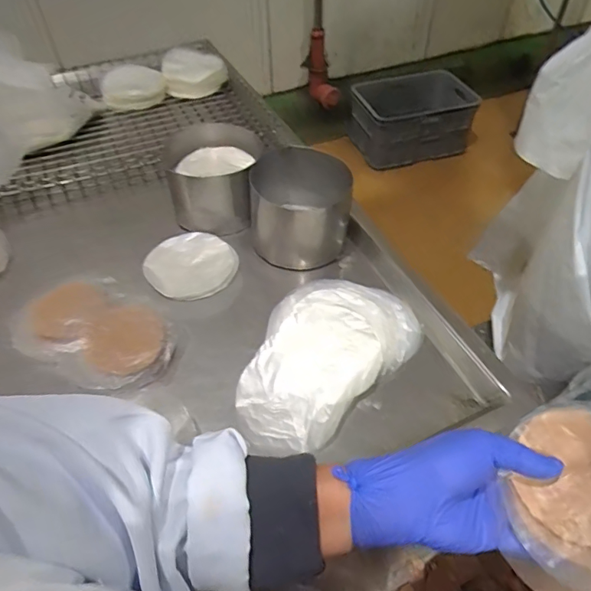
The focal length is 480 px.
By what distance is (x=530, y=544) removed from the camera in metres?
0.31

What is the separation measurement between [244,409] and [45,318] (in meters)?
0.27

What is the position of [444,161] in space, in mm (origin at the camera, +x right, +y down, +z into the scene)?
(709, -640, 2294)

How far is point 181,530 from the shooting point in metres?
0.31

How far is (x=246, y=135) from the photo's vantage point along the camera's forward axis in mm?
728

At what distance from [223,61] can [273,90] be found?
1499 mm

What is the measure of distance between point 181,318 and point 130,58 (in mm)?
717

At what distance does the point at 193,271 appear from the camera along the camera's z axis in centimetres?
66.0

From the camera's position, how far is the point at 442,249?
195.6cm

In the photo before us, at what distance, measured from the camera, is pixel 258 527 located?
0.31m

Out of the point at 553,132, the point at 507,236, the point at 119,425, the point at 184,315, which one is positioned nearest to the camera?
the point at 119,425

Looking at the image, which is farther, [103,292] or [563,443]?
[103,292]

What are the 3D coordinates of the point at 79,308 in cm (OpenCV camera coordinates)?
(-25.6, 1.6, 57.2)

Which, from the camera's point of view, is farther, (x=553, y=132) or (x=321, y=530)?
(x=553, y=132)

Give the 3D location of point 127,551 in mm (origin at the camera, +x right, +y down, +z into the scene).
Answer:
(-95, 144, 271)

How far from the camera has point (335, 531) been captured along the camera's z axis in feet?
1.03

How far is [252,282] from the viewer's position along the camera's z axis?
2.165ft

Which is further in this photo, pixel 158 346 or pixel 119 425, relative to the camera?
pixel 158 346

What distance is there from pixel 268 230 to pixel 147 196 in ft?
0.84

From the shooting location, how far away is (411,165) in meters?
2.21

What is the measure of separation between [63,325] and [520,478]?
49.1 centimetres

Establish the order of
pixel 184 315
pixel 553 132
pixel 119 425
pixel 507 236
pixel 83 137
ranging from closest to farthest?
pixel 119 425, pixel 184 315, pixel 553 132, pixel 83 137, pixel 507 236

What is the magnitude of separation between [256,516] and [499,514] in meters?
0.16
